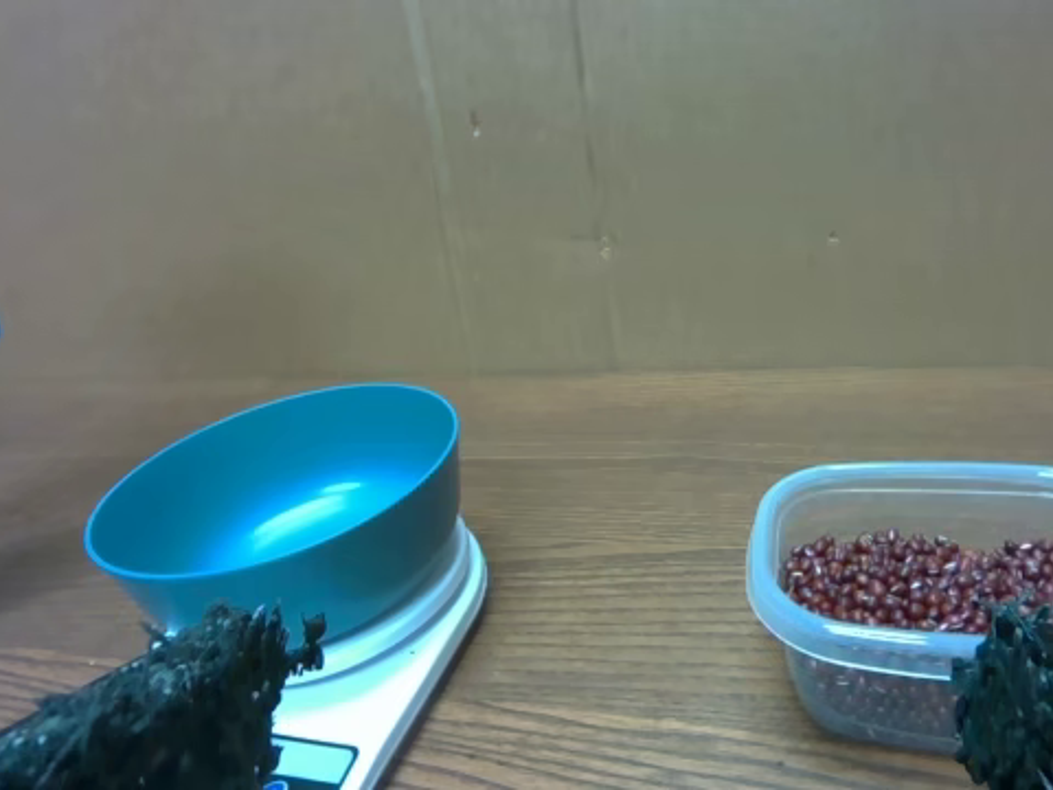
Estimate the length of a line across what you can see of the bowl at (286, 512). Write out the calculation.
True size ≈ 16.3 cm
Edge pixels: (93, 512), (455, 512)
Size in pixels = 455 - 93 = 362 px
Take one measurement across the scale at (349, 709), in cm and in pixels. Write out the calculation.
True size ≈ 4.7 cm
Edge pixels: (341, 640), (430, 697)
Size in pixels = sqrt((430 - 341)^2 + (697 - 640)^2) = 106 px
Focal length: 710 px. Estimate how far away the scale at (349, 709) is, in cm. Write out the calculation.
Depth = focal length * true size / size in pixels = 710 * 4.7 / 106 = 31.5 cm
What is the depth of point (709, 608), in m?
0.36
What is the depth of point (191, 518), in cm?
37.2
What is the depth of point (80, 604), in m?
0.43
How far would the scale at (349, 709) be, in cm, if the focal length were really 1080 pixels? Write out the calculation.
Depth = focal length * true size / size in pixels = 1080 * 4.7 / 106 = 47.9 cm
